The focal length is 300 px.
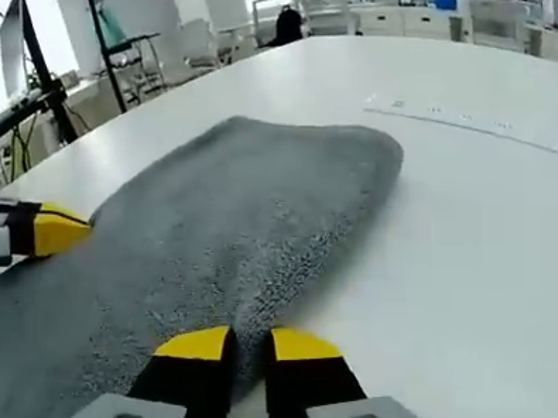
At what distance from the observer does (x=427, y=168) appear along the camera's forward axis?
206 millimetres

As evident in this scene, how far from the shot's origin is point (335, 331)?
0.409 ft

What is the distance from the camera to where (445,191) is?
18.3 centimetres

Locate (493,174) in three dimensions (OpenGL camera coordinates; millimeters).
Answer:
(167, 24, -186)

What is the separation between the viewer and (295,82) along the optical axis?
439 mm

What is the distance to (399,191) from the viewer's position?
19.2 centimetres

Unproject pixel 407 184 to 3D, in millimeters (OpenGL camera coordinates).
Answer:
(91, 16, -197)

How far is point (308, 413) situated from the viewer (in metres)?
0.06

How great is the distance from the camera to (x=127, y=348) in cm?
10.9

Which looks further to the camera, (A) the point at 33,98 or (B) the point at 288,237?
(A) the point at 33,98

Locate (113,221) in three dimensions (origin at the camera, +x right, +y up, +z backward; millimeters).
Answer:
(-116, -10, -189)

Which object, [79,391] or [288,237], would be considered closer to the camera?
[79,391]

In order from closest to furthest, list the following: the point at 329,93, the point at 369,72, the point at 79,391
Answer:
the point at 79,391
the point at 329,93
the point at 369,72

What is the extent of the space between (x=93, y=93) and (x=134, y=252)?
2024mm

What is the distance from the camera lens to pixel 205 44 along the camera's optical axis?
2.82 metres

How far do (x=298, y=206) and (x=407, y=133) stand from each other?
15.4cm

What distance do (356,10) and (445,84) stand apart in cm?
245.6

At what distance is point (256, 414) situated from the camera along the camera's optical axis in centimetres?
9.6

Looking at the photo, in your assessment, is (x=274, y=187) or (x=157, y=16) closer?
(x=274, y=187)

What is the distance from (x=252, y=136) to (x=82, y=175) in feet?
0.76

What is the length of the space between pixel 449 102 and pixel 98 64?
4.77 m

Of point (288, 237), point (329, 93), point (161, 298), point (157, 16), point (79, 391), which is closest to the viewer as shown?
point (79, 391)

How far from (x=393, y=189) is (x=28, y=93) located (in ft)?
2.06
